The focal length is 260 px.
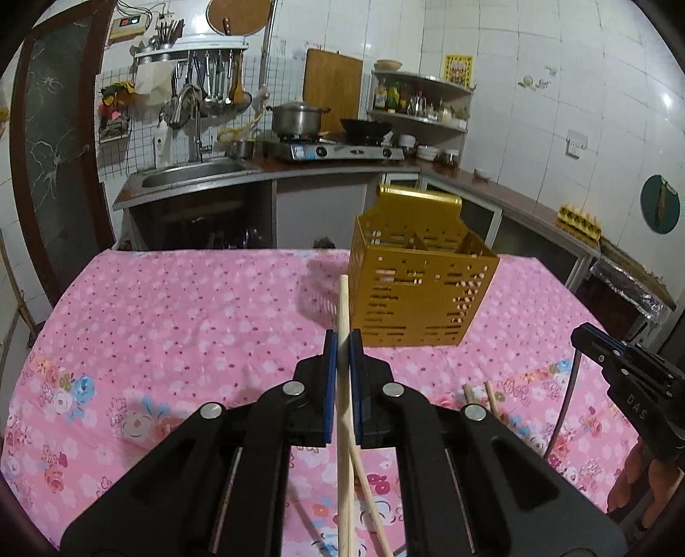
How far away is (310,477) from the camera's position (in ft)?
0.543

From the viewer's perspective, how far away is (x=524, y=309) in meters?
0.386

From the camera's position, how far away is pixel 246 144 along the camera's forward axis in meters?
1.186

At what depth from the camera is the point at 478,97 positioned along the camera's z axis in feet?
4.620

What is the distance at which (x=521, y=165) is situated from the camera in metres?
1.360

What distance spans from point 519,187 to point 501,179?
0.144m

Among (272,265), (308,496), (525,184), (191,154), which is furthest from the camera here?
(525,184)

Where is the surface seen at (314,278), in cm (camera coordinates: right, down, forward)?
(-4.1, 0.7, 38.8)

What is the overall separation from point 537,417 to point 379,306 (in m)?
0.242

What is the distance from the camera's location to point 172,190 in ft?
2.345

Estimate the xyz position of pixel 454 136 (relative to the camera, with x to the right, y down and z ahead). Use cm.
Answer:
(85.2, -104.0, 168.7)

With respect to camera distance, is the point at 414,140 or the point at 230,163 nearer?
the point at 230,163

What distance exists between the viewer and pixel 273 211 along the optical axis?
1.024 meters

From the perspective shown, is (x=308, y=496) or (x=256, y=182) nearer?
(x=308, y=496)

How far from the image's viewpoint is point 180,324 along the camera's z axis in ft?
0.904

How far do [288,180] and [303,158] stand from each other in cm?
11.4

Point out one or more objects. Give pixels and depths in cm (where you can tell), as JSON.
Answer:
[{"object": "pale wooden chopstick", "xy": [343, 300]}, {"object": "kitchen counter", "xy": [343, 167], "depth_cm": 110.3}, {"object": "yellow slotted utensil holder", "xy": [422, 291], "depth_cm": 25.7}]

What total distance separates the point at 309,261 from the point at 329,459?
0.985 ft
